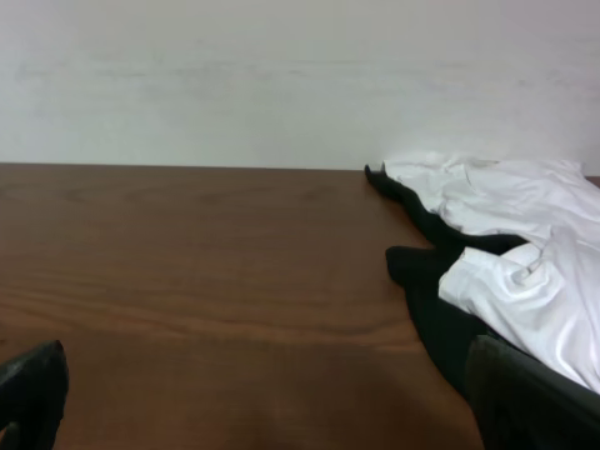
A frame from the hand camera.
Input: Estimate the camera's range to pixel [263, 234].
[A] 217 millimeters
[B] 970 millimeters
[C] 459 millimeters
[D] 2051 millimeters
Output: C
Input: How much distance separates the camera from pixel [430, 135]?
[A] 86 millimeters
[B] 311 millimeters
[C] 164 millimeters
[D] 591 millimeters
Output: D
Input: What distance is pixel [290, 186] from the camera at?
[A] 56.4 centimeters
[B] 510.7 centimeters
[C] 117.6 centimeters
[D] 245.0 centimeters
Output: A
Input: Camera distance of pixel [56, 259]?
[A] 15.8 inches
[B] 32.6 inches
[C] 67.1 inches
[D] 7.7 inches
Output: A
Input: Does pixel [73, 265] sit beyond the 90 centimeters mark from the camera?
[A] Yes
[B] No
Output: B
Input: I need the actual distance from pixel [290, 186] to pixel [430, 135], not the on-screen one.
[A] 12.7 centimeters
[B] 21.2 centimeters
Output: B
